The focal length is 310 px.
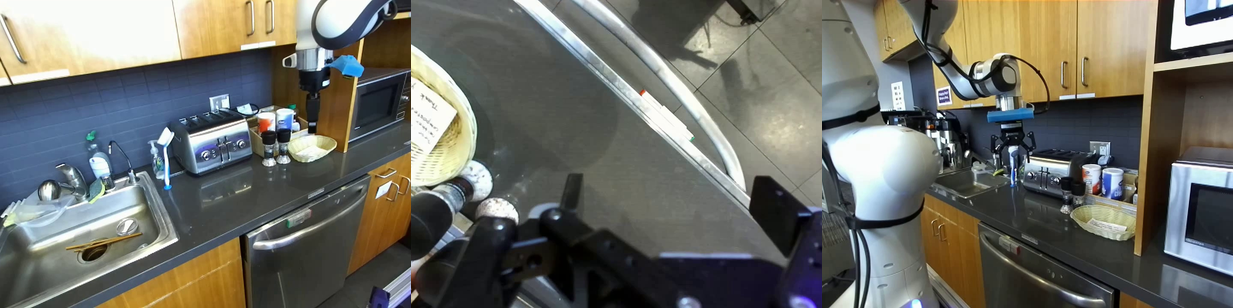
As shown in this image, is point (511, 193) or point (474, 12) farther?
point (511, 193)

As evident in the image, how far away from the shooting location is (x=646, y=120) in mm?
407

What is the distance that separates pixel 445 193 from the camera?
1.144 ft

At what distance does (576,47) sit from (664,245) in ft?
0.988

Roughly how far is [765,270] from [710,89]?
1.257 metres

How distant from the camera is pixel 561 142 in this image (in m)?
0.415

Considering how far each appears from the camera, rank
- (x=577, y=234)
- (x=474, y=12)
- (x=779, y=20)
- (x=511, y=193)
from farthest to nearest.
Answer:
(x=779, y=20), (x=511, y=193), (x=474, y=12), (x=577, y=234)

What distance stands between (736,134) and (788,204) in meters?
1.270

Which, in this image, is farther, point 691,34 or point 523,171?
point 691,34

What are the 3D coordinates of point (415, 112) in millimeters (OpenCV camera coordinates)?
(-257, -53, 396)

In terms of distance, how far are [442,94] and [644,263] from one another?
39.5 cm

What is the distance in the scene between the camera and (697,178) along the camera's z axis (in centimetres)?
42.9

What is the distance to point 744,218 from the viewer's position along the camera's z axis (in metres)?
0.448

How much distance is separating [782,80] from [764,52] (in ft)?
0.445

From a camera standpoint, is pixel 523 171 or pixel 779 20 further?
pixel 779 20

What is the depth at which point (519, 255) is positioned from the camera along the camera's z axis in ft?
0.359

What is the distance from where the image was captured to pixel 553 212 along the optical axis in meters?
0.115

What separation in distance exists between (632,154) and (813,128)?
3.928 feet

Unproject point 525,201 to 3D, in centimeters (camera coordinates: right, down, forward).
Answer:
(-12.9, 6.8, 44.1)

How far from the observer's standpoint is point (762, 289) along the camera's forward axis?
8.4 centimetres

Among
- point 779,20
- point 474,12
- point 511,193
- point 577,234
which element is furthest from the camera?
point 779,20

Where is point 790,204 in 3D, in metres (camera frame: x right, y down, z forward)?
(0.071, 0.021, 0.130)

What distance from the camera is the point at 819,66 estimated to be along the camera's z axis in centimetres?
123.4
